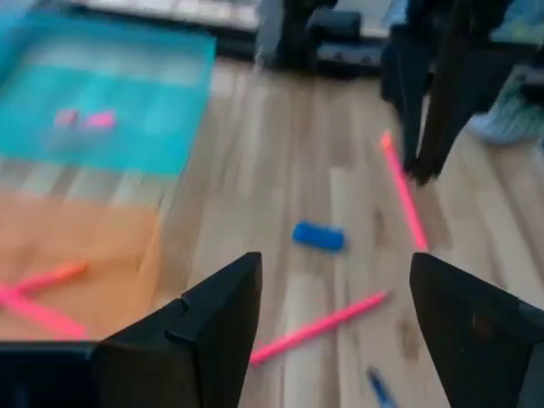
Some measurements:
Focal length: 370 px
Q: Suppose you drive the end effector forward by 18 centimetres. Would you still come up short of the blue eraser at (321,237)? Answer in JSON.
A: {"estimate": true}
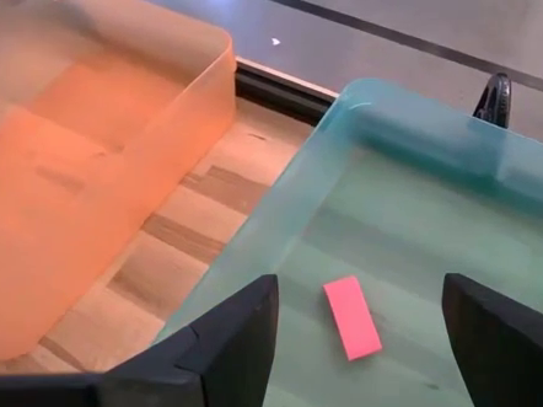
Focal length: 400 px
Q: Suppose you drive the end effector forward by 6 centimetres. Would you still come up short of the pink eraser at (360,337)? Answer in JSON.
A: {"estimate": true}
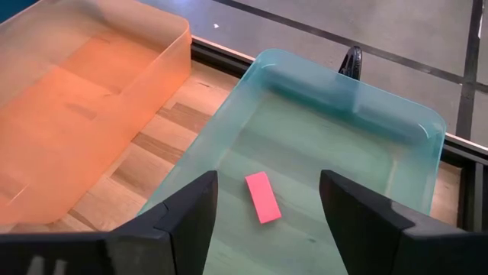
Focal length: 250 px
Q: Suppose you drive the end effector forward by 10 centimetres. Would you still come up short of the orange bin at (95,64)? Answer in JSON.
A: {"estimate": true}
